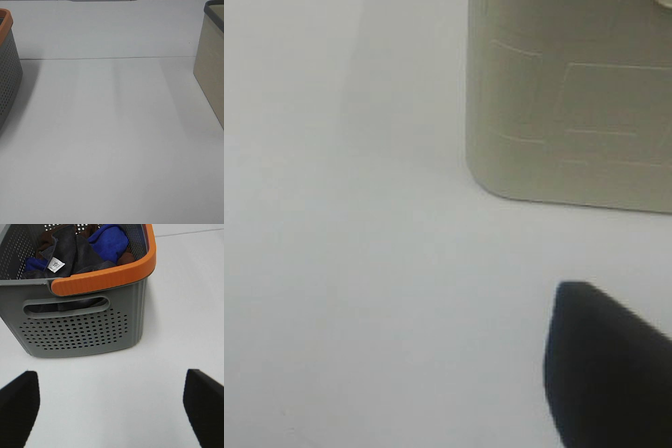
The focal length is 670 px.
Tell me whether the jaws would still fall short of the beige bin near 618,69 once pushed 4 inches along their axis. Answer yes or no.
yes
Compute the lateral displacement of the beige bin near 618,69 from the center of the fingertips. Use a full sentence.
I need to move sideways to line up with the beige bin near 618,69, and the move is 5.2 inches right.
